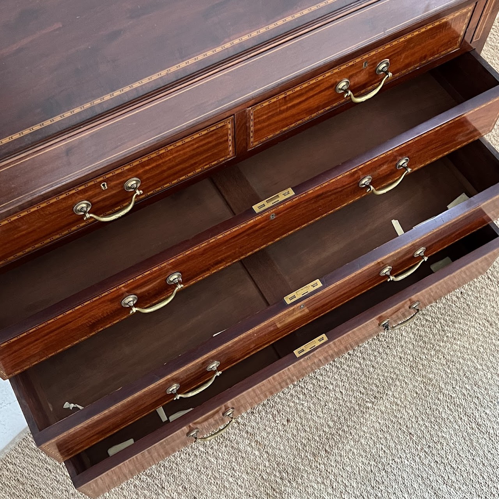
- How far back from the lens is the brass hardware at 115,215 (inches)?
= 66.8
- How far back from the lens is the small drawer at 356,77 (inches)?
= 71.5
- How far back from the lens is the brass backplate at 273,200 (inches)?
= 70.2
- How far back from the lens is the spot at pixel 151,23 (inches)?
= 67.5
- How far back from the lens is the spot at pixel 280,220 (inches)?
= 72.8
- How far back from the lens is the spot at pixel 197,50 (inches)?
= 67.4
